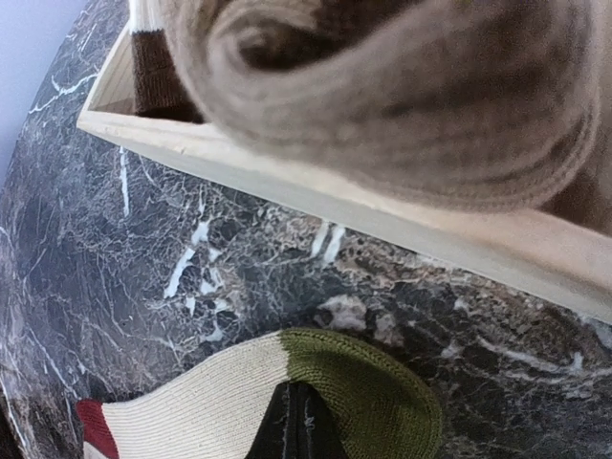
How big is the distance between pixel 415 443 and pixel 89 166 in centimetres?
23.3

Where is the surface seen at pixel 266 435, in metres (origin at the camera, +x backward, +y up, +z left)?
(-0.065, -0.047, 0.007)

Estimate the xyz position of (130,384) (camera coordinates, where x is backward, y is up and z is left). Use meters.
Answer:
(-0.136, -0.077, 0.083)

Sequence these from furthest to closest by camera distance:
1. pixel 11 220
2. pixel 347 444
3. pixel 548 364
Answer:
pixel 11 220 > pixel 347 444 > pixel 548 364

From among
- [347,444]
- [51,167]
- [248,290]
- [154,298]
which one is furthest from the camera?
[51,167]

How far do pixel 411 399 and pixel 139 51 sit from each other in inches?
4.74

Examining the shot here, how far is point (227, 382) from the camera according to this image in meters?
0.111

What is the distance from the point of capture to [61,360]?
0.173 m

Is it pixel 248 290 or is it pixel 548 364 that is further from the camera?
pixel 248 290

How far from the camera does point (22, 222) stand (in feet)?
0.820

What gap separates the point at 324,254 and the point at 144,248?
9.1cm

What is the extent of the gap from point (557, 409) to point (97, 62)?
1.194 feet

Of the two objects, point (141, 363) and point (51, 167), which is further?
point (51, 167)

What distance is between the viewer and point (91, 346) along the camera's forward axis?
0.512 feet

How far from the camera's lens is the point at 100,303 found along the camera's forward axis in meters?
0.156

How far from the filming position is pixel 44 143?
0.256 meters

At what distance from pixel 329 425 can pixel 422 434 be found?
0.033m

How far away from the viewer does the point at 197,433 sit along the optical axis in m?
0.112

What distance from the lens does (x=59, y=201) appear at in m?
0.206

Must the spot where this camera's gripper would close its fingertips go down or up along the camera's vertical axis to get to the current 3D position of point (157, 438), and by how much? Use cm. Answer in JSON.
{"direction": "down", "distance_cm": 4.4}

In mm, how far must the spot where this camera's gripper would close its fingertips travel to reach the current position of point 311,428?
27

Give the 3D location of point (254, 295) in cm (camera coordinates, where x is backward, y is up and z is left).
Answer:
(-11.3, -2.3, 1.5)

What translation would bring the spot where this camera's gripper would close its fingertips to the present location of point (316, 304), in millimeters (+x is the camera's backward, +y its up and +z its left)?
(-9, 28, -6)

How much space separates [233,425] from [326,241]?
0.252ft

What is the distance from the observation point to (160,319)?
13.2 cm

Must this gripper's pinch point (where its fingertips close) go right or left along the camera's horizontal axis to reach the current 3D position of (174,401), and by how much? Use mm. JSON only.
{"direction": "left", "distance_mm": 52}
